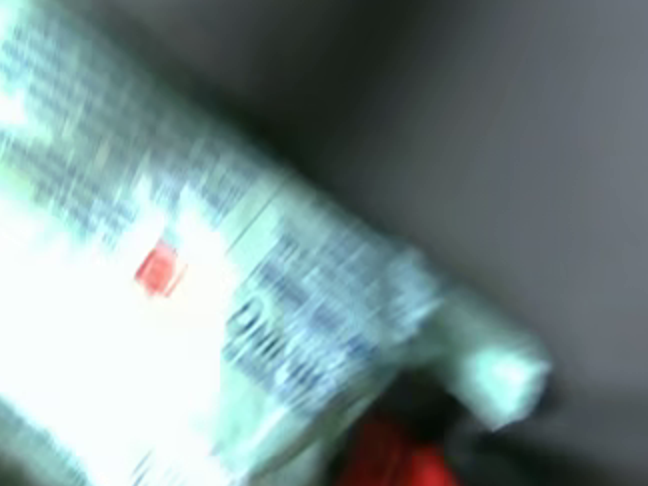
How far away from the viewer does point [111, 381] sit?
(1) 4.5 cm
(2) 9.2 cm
2
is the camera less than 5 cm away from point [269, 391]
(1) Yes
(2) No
2
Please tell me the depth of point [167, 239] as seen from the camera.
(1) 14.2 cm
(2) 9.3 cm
2
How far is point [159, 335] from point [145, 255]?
1.2 cm.
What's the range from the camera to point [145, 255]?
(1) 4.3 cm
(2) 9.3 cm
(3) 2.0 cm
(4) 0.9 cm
2
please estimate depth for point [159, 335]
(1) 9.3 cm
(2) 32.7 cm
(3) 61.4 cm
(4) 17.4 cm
1
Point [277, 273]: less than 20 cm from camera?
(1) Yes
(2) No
1
